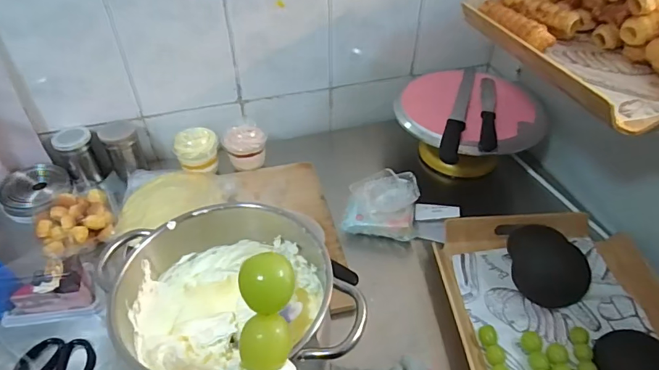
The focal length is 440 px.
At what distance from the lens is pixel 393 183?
82.8 cm

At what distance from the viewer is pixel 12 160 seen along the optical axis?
852 mm

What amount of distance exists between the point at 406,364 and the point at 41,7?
796 millimetres

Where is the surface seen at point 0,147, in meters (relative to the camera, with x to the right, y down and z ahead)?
(-0.619, -0.070, 0.836)

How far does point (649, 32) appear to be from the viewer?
25.11 inches

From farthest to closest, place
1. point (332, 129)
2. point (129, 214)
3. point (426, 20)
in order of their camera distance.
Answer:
point (332, 129), point (426, 20), point (129, 214)

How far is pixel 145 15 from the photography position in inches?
31.45

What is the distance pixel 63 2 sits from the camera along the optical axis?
2.404ft

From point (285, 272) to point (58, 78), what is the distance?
80.1 centimetres

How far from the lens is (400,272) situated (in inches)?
30.99

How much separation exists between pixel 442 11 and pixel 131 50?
2.079 feet

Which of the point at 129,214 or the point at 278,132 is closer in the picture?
the point at 129,214

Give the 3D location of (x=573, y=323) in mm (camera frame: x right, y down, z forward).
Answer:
(364, 206, 661)

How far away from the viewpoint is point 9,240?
90.7 cm

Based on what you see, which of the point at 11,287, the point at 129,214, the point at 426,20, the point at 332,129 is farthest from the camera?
the point at 332,129

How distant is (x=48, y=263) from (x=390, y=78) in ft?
2.448

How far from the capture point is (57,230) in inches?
29.71

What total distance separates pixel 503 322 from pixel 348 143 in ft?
1.846

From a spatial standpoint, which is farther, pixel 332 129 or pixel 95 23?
pixel 332 129

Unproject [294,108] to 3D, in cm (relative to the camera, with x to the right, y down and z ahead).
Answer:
(-7.8, -17.2, 99.2)

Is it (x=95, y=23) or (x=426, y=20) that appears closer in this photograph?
(x=95, y=23)

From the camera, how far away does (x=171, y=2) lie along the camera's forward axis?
795mm

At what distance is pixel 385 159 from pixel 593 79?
0.511m
